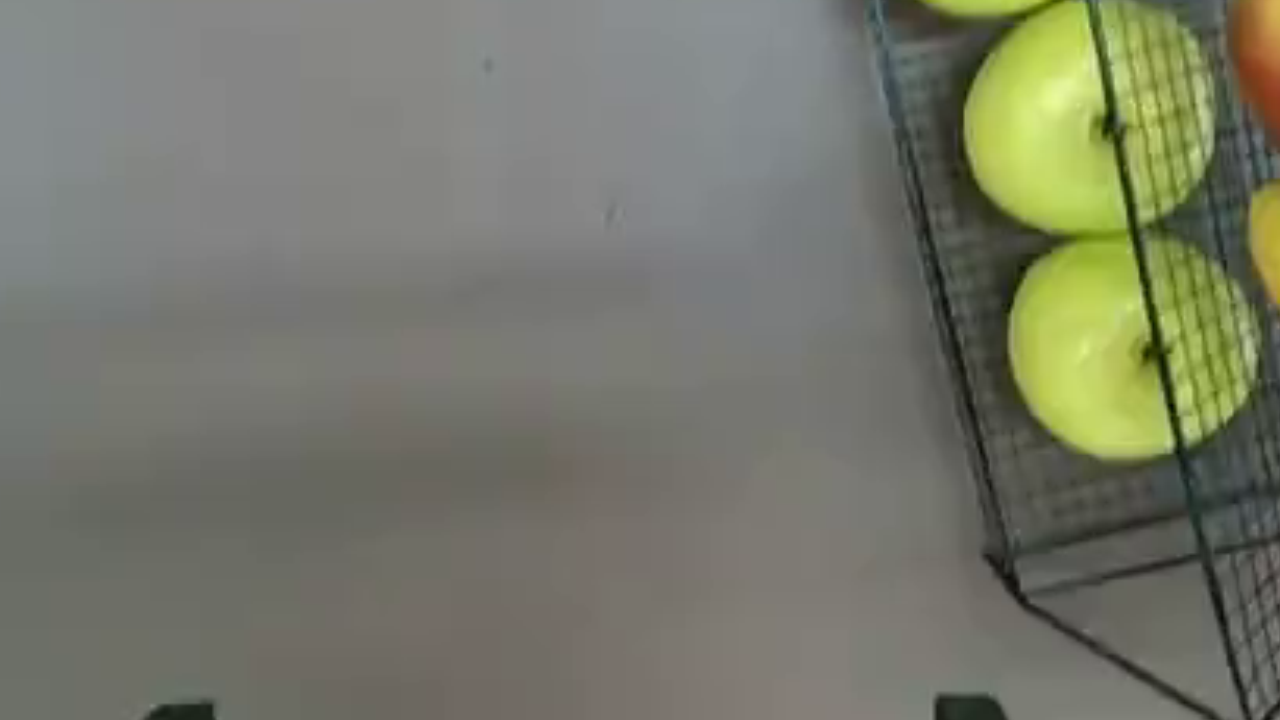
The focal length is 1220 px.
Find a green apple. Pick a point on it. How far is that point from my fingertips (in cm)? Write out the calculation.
Where the fingertips would meet: pixel (588, 708), depth ≈ 15.6 cm
Green apple: pixel (1043, 139), depth ≈ 53.3 cm
Forward = object depth - fingertip depth = 53.3 - 15.6 = 37.7 cm
Right of the fingertips ≈ 18.0 cm
Down from the fingertips ≈ -11.8 cm
Distance = sqrt(forward^2 + right^2 + down^2) = sqrt(37.7^2 + 18.0^2 + (-11.8)^2) = 43.4 cm
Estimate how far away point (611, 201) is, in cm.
63.6
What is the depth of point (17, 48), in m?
0.636
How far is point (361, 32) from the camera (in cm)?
63.0
